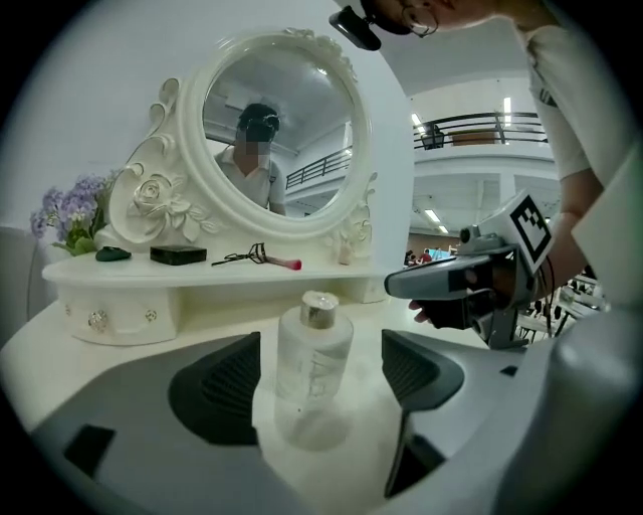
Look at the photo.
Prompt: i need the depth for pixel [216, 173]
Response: 20.8 cm

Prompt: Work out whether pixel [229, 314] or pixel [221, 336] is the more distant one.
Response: pixel [229, 314]

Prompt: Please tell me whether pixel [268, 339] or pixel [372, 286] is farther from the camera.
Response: pixel [372, 286]

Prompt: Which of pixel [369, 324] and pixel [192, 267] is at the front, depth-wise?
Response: pixel [192, 267]

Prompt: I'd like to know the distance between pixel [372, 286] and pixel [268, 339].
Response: 27.9 cm

